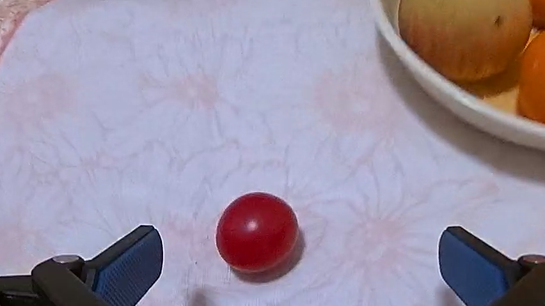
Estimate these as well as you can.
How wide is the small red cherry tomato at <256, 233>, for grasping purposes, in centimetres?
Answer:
3.3 centimetres
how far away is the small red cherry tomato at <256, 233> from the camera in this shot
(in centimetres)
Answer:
17.9 centimetres
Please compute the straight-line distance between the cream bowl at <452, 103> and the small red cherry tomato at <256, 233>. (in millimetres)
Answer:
105 millimetres
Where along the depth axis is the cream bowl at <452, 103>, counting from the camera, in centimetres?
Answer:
21.1 centimetres
